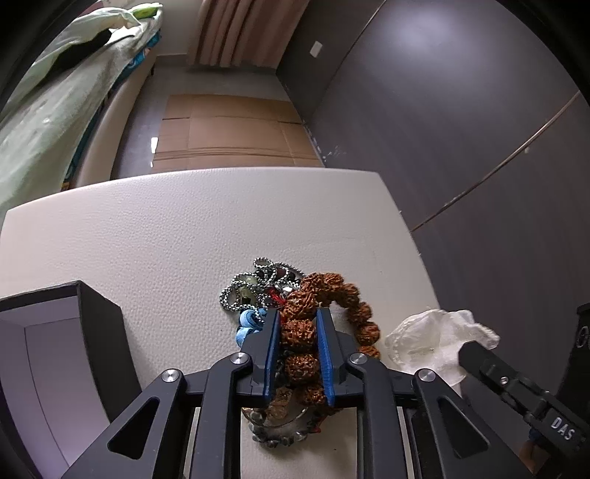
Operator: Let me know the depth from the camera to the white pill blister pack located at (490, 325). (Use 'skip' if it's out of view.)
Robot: skip
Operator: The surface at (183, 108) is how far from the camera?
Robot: about 77.3 cm
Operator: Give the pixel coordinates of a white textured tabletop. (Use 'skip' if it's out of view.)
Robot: (166, 236)
